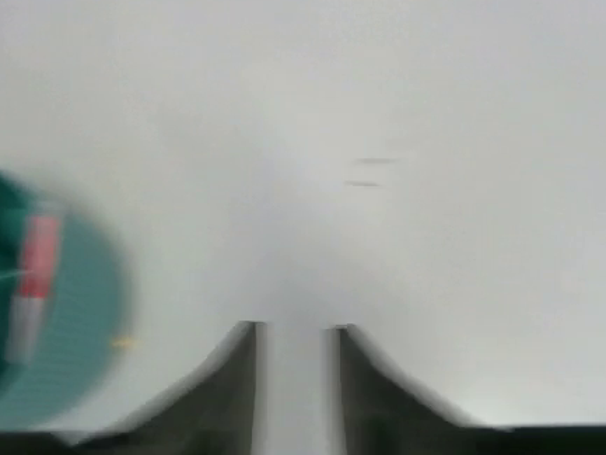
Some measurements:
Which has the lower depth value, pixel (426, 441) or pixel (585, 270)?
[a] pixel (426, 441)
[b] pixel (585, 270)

[a]

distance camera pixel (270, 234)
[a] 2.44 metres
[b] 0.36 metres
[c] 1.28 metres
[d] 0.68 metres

[b]

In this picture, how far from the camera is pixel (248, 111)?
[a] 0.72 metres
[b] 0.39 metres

[b]

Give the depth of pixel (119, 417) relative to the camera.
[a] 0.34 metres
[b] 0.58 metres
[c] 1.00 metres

[a]

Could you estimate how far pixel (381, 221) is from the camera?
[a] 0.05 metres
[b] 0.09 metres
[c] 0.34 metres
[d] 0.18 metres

[c]

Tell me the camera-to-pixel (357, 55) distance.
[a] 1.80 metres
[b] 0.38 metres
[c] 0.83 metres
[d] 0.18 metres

[b]

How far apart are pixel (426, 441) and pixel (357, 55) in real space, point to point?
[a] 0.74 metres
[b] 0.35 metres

[b]

